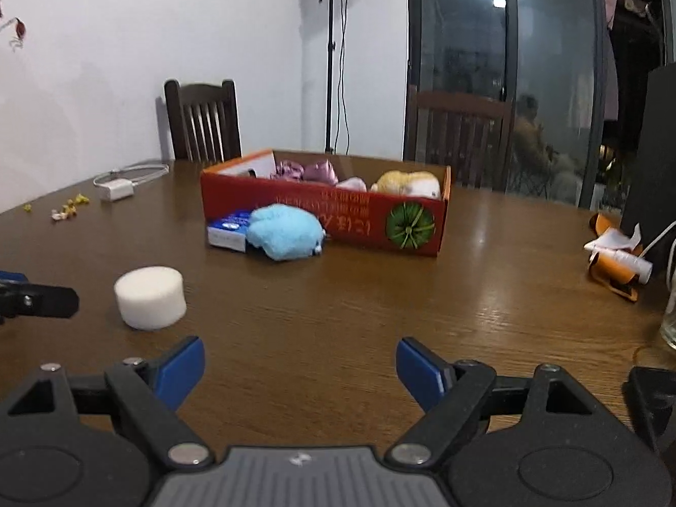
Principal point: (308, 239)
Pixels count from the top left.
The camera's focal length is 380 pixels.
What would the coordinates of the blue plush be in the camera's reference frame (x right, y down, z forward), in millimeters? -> -15, -24, 406
